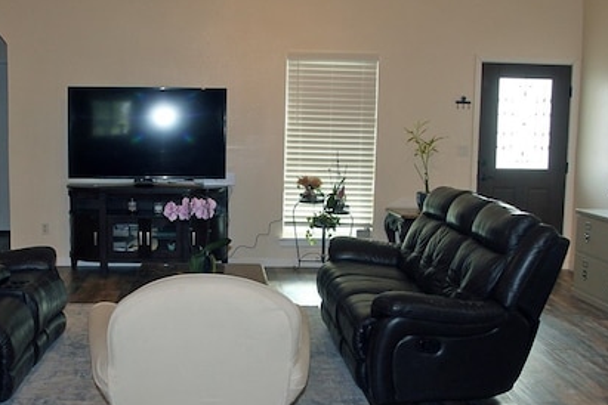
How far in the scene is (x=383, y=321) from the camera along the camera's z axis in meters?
4.49

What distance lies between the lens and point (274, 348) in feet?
10.5

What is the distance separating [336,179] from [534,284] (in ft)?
15.1

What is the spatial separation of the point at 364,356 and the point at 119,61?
5.15 metres

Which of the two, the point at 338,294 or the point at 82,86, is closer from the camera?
the point at 338,294

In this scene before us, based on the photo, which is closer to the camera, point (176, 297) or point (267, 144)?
point (176, 297)

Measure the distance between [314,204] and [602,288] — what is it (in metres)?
2.91

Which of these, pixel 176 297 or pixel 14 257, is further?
pixel 14 257

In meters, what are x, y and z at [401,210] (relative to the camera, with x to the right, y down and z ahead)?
(0.94, 0.08, 8.57)

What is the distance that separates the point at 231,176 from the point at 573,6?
151 inches

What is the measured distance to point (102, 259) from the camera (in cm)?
839

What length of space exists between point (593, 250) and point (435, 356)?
11.2 feet

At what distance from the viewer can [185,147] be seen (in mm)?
8666

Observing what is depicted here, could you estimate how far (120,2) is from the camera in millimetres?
8638

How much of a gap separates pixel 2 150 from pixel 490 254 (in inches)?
306

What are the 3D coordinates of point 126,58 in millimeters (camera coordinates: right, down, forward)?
(-1772, -1440, 8702)

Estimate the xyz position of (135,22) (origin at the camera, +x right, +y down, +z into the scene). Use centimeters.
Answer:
(-167, -178, 867)

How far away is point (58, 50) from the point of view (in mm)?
8630

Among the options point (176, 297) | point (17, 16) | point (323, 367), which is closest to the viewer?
point (176, 297)

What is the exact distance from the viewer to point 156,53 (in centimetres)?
872

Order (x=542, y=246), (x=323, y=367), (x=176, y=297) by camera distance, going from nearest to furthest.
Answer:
(x=176, y=297), (x=542, y=246), (x=323, y=367)

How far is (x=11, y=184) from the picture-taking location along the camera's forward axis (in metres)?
8.73

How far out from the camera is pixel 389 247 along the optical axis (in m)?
6.50
